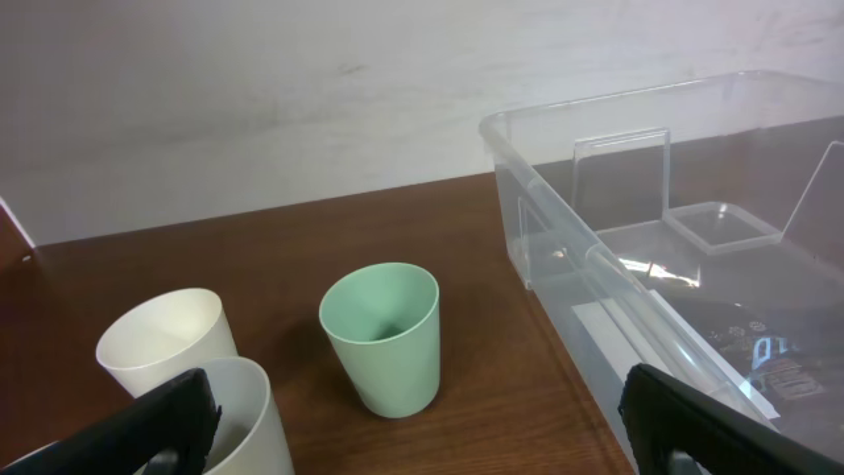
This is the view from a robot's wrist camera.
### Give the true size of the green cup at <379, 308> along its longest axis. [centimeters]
I'd put the green cup at <379, 308> at 10.1 centimeters.

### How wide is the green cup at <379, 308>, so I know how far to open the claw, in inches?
I'd say 2.6 inches.

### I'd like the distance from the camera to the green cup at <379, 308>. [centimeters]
The camera is 31.6 centimeters from the green cup at <379, 308>.

